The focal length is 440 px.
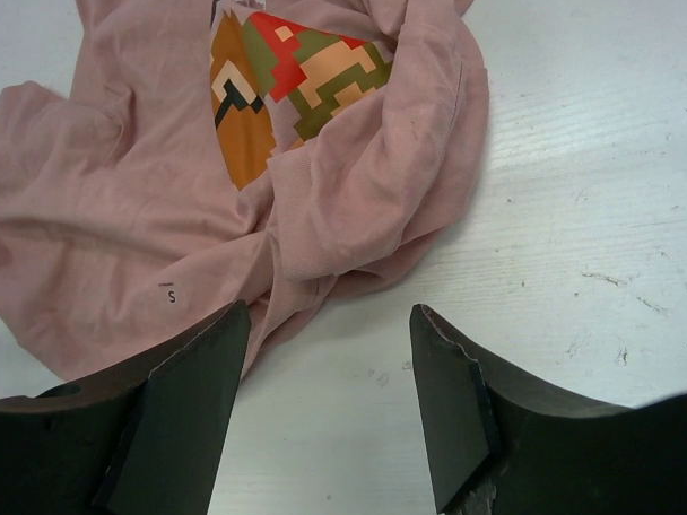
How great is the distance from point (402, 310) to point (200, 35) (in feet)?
0.803

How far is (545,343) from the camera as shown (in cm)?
21.2

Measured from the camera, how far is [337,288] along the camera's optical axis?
0.247m

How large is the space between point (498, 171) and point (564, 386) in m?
0.113

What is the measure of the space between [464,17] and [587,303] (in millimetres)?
174

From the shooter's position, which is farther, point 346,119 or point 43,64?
point 43,64

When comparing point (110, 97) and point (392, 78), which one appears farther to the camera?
point (110, 97)

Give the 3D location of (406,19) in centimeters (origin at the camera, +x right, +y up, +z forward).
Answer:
(3.0, 11.4, 21.3)

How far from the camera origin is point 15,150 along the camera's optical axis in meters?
0.362

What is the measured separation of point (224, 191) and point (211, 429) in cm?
20.3

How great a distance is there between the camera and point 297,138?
0.781ft

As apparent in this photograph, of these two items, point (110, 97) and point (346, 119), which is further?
point (110, 97)

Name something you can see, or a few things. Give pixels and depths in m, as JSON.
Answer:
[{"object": "t-shirt", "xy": [358, 203], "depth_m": 0.205}, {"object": "white table", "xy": [573, 215], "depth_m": 0.218}]

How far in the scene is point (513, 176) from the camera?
23.2 centimetres

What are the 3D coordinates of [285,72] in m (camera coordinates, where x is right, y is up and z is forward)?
(-0.030, 0.095, 0.229)

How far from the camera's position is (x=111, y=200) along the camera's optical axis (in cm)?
31.1

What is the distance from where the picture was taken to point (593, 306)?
0.682 feet

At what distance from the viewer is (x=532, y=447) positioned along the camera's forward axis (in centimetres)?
5.3
